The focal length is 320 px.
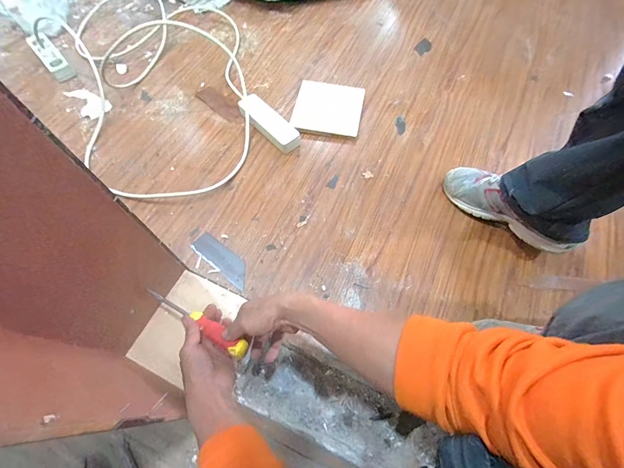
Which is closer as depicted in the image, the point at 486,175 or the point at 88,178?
the point at 88,178

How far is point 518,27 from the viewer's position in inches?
40.93

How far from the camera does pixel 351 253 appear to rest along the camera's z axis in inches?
27.54

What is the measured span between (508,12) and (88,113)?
137.2 cm

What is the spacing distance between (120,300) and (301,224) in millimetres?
380

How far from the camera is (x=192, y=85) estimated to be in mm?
934

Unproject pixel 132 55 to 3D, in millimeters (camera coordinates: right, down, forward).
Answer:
(-562, -556, 1002)

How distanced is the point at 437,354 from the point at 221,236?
20.98 inches

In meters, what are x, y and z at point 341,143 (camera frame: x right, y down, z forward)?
(0.076, -0.236, 0.831)

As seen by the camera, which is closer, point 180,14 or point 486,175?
point 486,175

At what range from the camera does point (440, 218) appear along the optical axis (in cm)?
73.8

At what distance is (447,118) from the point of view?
87.2 centimetres

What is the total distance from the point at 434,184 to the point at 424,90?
0.33 meters

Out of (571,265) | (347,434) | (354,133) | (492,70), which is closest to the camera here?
(347,434)

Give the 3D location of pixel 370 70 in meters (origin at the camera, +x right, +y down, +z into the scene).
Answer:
(0.175, -0.491, 0.964)

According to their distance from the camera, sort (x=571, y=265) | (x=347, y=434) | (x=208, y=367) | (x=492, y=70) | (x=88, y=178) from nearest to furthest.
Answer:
(x=88, y=178) < (x=208, y=367) < (x=347, y=434) < (x=571, y=265) < (x=492, y=70)

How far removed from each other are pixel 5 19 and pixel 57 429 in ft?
4.80

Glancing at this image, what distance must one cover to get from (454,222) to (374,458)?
0.50m

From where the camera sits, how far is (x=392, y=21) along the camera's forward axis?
1073mm

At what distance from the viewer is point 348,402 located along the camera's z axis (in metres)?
0.62

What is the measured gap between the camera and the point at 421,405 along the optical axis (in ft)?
1.01

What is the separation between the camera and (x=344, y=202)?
759mm

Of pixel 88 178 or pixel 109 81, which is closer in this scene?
pixel 88 178
